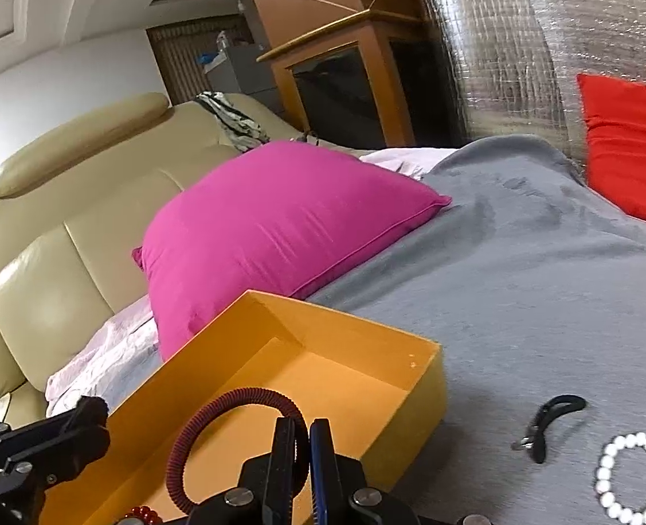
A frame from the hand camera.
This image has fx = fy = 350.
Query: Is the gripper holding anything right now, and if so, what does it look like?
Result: Yes, it has a dark red, ridged ring that looks like a bracelet or hair tie between its fingers.
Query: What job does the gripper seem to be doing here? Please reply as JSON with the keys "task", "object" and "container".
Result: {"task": "moving a small accessory into or out of a box", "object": "dark red ridged ring", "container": "open yellow-orange box"}
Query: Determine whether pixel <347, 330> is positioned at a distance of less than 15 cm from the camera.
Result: No
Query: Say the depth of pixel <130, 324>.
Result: 52.9 cm
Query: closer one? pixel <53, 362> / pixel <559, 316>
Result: Pixel <559, 316>
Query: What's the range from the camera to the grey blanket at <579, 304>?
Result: 28.5 cm
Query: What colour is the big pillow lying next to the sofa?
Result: The big pillow is bright pink, close to magenta.
